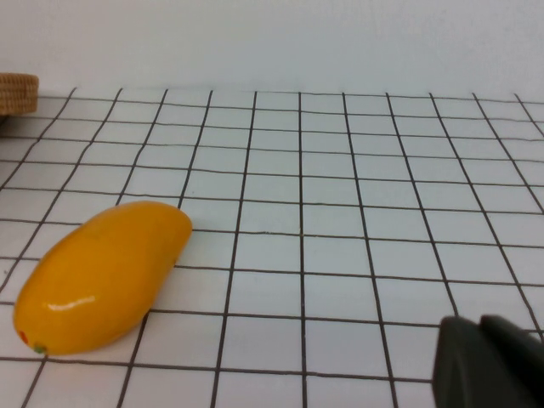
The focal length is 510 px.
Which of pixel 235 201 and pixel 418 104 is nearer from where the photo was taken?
pixel 235 201

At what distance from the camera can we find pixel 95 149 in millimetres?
442

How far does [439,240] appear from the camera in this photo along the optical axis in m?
0.373

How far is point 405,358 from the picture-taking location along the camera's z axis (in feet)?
0.972

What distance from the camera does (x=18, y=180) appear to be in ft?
1.336

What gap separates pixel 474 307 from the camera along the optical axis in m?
0.327

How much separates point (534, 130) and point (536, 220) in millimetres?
140

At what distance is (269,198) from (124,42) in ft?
0.733

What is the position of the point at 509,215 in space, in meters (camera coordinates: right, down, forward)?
(0.182, 0.000, 0.397)

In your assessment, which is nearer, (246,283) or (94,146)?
(246,283)

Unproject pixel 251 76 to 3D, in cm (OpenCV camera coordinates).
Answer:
(-1.9, -13.9, 52.0)

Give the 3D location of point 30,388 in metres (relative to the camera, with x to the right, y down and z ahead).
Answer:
(-0.127, 0.092, 0.275)

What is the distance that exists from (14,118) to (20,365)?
0.895ft

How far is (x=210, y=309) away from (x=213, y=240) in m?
0.062

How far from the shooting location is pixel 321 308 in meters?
0.321

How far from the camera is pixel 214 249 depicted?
357 mm

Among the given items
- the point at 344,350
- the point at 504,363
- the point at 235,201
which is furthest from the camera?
the point at 235,201

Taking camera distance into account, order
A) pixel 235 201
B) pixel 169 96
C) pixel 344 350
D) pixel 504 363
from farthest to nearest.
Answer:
pixel 169 96
pixel 235 201
pixel 344 350
pixel 504 363

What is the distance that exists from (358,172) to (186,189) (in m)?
0.143

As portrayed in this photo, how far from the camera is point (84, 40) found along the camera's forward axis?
49.0cm

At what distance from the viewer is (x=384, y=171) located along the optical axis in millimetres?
436

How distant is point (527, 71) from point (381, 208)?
0.253m

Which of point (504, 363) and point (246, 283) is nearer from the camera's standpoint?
point (504, 363)
